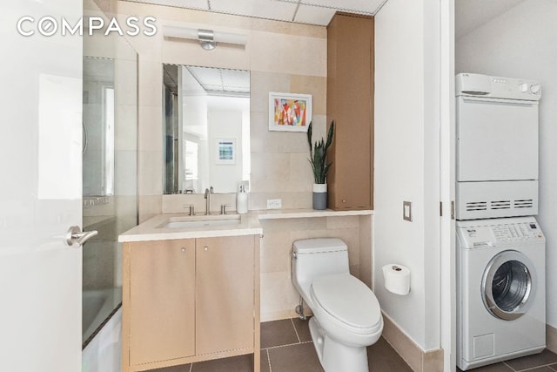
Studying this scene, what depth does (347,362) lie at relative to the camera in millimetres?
1271

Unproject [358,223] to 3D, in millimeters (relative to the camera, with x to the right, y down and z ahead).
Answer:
(708, 333, 2053)

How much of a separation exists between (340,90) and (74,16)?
1584 mm

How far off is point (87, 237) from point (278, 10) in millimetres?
1938

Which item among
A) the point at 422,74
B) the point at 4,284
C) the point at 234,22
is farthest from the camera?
the point at 234,22

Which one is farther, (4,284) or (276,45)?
(276,45)

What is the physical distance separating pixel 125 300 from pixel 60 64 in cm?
110

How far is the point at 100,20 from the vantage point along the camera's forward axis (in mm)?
1415

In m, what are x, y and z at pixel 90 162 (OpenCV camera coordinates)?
(-1.06, -0.13, 1.30)

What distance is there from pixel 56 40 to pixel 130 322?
1.28 metres

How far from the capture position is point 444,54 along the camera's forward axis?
1.36 m

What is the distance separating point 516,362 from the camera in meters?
1.46

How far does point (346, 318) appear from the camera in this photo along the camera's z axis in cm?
119

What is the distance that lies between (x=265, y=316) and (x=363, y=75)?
210 centimetres

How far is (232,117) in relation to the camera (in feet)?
6.05

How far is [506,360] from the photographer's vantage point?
1480 millimetres

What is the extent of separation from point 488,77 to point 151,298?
2373 millimetres

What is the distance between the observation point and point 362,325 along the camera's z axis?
1.15m

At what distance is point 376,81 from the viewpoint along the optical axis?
1.84 meters

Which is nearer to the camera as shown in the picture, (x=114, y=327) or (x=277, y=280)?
(x=114, y=327)

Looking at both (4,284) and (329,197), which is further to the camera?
(329,197)

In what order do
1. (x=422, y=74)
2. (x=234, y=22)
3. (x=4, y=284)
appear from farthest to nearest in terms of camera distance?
(x=234, y=22), (x=422, y=74), (x=4, y=284)

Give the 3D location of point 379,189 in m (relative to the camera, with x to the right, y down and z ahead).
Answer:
(0.79, 0.03, 1.81)
